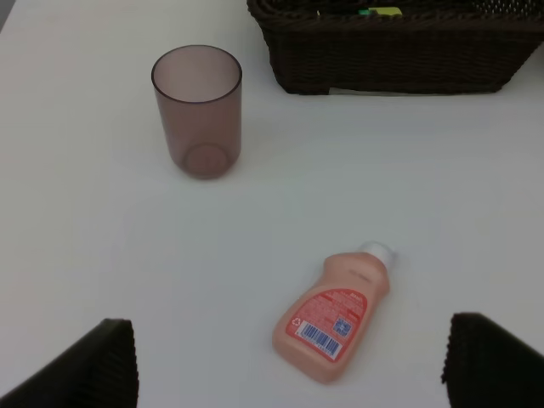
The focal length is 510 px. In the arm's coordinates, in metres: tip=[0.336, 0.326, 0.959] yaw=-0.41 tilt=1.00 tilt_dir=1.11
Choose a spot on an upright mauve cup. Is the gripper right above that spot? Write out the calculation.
Upright mauve cup: at (198, 110)
Going straight down, the gripper lands: below the picture
Gap right in the picture ≈ -0.046 m
Gap up in the picture ≈ 0.232 m
Picture right, in the arm's axes = (cos(yaw), sin(yaw)) = (cos(-0.41), sin(-0.41)) = (0.917, -0.399)
Picture up, in the arm's axes = (-sin(yaw), cos(yaw)) = (0.399, 0.917)
Move = gap right * picture right + gap up * picture up = -0.046 * (0.917, -0.399) + 0.232 * (0.399, 0.917) = (0.050, 0.231) m
Goal = tip + move = (0.336, 0.326) + (0.050, 0.231) = (0.386, 0.557) m
Distance to move = sqrt(0.050^2 + 0.231^2) = 0.236 m
Lined up (within 0.02 m)? 0.236 >= 0.02, so no
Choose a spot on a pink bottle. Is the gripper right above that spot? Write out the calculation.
Pink bottle: at (334, 314)
Going straight down, the gripper lands: below the picture
Gap right in the picture ≈ 0.055 m
Gap up in the picture ≈ 0.096 m
Picture right, in the arm's axes = (cos(yaw), sin(yaw)) = (cos(-0.41), sin(-0.41)) = (0.917, -0.399)
Picture up, in the arm's axes = (-sin(yaw), cos(yaw)) = (0.399, 0.917)
Move = gap right * picture right + gap up * picture up = 0.055 * (0.917, -0.399) + 0.096 * (0.399, 0.917) = (0.089, 0.066) m
Goal = tip + move = (0.336, 0.326) + (0.089, 0.066) = (0.425, 0.392) m
Distance to move = sqrt(0.089^2 + 0.066^2) = 0.111 m
Lined up (within 0.02 m)? 0.111 >= 0.02, so no
